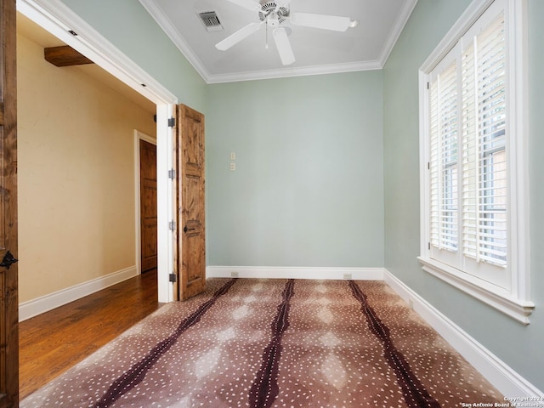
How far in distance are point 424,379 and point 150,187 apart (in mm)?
4510

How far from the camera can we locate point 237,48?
2988mm

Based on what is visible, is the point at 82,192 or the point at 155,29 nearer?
the point at 155,29

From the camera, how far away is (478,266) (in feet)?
5.01

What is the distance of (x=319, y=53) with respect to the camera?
311 centimetres

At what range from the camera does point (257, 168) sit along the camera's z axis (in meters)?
3.58

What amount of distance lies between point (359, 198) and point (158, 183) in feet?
8.70

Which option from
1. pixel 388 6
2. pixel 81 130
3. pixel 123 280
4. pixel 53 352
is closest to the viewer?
pixel 53 352

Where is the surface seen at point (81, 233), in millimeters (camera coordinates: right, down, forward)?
(-2445, 376, 3029)

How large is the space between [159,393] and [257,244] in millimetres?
2315

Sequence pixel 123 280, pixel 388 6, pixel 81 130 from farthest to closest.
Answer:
pixel 123 280 → pixel 81 130 → pixel 388 6

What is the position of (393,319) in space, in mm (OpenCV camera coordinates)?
(1134, 1078, 2213)

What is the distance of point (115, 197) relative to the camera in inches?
140

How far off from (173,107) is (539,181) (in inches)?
120

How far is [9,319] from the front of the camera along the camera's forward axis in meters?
1.18

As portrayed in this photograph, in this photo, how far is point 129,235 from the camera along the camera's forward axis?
3.81 metres

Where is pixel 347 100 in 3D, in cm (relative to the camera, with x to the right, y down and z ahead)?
(109, -149, 341)

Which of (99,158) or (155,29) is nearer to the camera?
(155,29)

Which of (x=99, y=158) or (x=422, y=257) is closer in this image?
(x=422, y=257)

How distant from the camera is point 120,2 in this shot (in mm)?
1968

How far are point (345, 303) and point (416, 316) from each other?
661 mm

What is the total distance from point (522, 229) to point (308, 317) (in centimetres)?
172

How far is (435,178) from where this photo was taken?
206 centimetres
